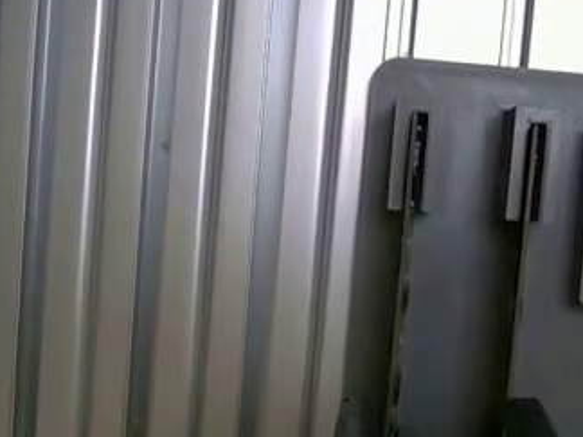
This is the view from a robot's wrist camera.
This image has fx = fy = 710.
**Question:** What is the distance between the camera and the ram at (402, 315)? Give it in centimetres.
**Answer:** 22.6 cm

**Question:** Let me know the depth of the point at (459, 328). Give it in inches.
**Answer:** 9.2 in

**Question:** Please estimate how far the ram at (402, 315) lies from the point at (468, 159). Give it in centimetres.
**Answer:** 5.6 cm

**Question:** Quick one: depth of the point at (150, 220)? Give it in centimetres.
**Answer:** 25.4 cm

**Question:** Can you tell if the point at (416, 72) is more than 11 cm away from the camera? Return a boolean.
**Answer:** true

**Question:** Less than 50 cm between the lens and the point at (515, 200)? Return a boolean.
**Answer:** true

